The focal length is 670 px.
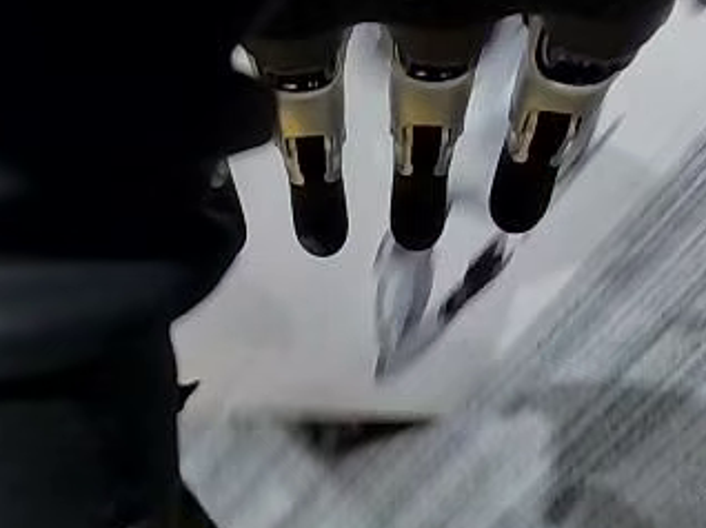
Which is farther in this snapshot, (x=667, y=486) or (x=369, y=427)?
(x=369, y=427)

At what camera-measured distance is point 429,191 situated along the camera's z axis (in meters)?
0.161

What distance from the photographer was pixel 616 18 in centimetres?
7.1

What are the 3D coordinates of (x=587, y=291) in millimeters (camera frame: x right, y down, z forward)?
(199, 24, 560)

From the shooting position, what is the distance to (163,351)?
63 millimetres

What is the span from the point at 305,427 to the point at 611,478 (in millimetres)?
305

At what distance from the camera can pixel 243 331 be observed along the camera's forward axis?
320mm

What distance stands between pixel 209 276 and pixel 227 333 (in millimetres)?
259

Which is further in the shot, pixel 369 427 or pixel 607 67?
pixel 369 427

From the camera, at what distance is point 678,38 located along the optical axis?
1.554 feet

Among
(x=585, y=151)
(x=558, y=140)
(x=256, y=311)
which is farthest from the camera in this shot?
(x=585, y=151)

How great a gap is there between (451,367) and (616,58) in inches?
17.64

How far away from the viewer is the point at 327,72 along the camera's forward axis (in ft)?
0.396

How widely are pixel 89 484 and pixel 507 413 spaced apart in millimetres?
548

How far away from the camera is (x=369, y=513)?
62.0 centimetres

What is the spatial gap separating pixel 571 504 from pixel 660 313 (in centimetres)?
17.3

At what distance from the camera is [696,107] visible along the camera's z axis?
1.783 feet

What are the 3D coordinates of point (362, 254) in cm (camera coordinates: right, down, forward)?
(0.5, -0.4, 33.8)

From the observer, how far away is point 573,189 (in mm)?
495

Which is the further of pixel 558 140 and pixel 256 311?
pixel 256 311

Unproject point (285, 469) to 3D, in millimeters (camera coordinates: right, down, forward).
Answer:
(-71, 217, 682)

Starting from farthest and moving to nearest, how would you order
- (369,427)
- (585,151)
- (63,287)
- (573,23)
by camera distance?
(369,427)
(585,151)
(573,23)
(63,287)

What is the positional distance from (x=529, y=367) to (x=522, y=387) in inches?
0.73
